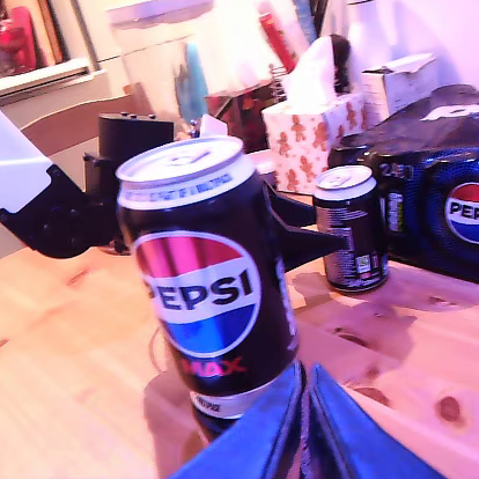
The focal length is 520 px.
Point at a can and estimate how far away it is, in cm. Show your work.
Position in the image: (346, 194)
Edge pixels: (341, 166), (361, 291)
Apparent size = √((361 − 341)² + (291 − 166)²) = 127 px
True size ≈ 12.2 cm
Depth = focal length × true size / apparent size = 520 × 12.2 / 127 = 50.0 cm
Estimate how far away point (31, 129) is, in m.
0.86
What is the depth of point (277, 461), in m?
0.09
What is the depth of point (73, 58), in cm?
208.2
